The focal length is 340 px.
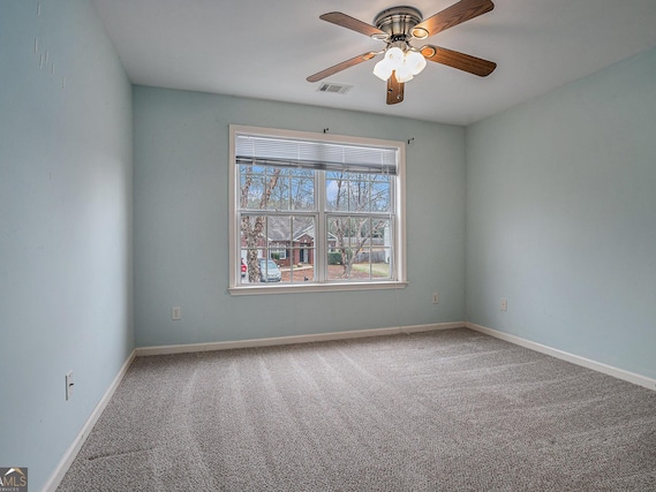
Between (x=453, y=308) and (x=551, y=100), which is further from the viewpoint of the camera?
(x=453, y=308)

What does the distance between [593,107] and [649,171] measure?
0.71 m

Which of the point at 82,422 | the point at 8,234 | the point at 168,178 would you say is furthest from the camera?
the point at 168,178

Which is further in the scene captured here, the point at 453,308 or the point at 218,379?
the point at 453,308

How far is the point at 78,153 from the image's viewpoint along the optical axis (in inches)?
70.1

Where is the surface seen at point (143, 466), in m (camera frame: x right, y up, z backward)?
(-0.88, -1.05, -1.62)

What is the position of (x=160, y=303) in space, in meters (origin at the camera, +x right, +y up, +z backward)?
(-1.56, -0.54, -3.18)

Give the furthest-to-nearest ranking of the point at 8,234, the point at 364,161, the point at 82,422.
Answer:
the point at 364,161
the point at 82,422
the point at 8,234

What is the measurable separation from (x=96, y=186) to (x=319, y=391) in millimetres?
1987

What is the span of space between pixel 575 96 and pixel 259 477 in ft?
12.2

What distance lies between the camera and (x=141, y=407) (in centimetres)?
220

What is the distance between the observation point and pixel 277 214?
3.60 metres

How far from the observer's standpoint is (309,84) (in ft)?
10.2

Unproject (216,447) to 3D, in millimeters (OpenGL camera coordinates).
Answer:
(-581, -1046, -1775)

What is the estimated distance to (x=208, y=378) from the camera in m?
2.66

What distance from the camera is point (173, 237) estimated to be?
10.5 feet

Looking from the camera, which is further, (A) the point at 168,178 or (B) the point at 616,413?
(A) the point at 168,178

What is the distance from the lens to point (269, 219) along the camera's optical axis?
3.59 metres

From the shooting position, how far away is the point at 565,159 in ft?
10.2

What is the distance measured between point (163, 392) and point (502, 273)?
3445mm

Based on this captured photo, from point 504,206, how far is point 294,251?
7.64 feet

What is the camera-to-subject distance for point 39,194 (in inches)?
53.6

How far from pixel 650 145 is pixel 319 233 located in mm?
2782
